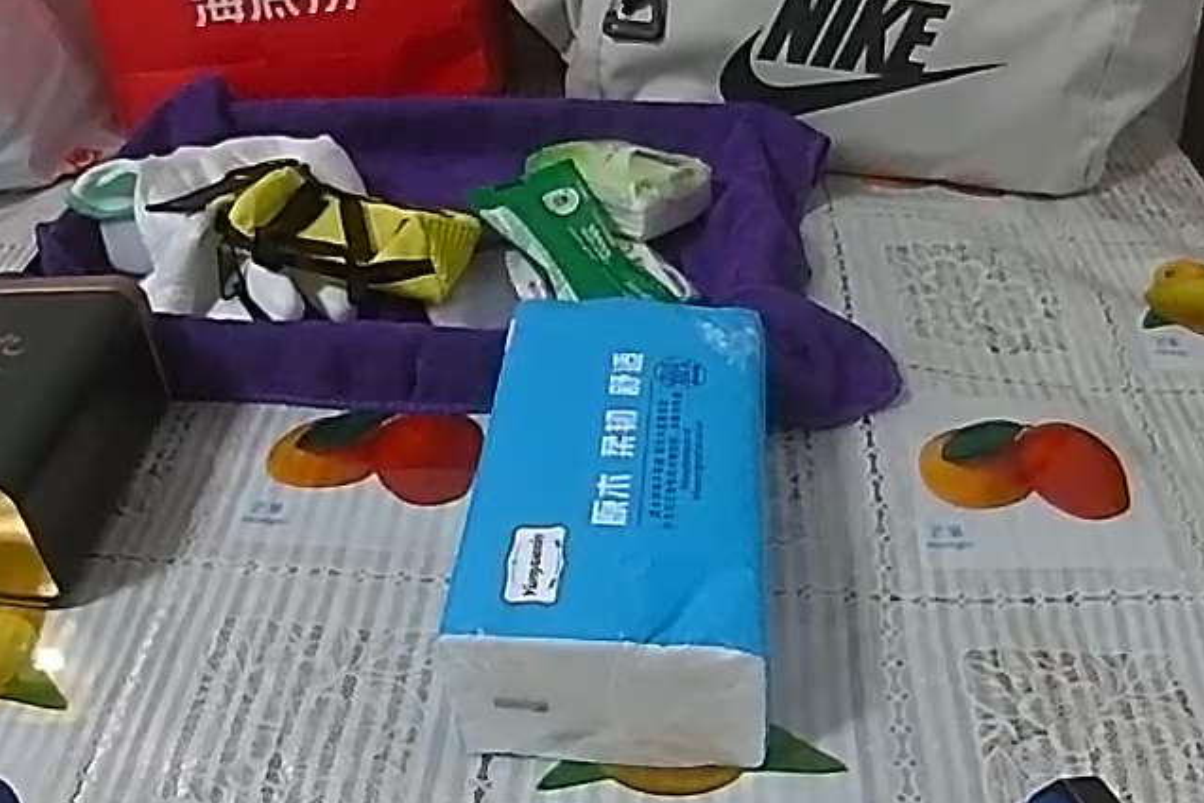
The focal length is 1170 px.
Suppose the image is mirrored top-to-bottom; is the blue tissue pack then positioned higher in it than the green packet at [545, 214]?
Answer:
yes
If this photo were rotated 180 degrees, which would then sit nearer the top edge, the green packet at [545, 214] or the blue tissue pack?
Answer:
the blue tissue pack
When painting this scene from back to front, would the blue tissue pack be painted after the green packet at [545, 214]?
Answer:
yes
